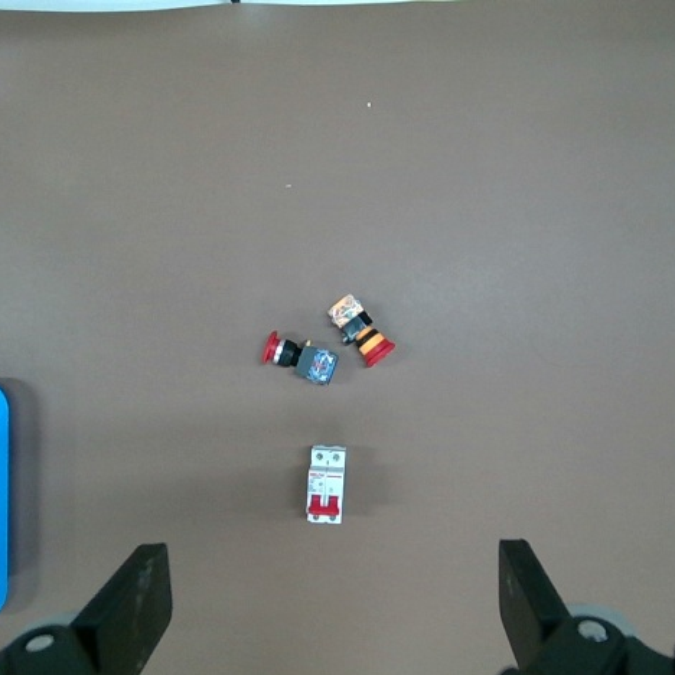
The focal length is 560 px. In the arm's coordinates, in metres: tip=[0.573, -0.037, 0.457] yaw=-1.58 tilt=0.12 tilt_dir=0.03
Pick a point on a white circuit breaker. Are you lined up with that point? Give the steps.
White circuit breaker: at (328, 460)
Where the gripper would land: (360, 403)
Offset right in the picture ~ -0.034 m
Offset up in the picture ~ -0.054 m
Picture right, in the arm's axes = (cos(yaw), sin(yaw)) = (cos(-1.58), sin(-1.58)) = (-0.009, -1.000)
Picture up, in the arm's axes = (-sin(yaw), cos(yaw)) = (1.000, -0.009)
Move = offset right * picture right + offset up * picture up = -0.034 * (-0.009, -1.000) + (-0.054) * (1.000, -0.009) = (-0.054, 0.034) m
New position = tip + move = (0.573, -0.037) + (-0.054, 0.034) = (0.519, -0.003) m
Length of the move = sqrt((-0.054)**2 + 0.034**2) = 0.064 m
Lined up (within 0.02 m)? 0.064 >= 0.02, so no
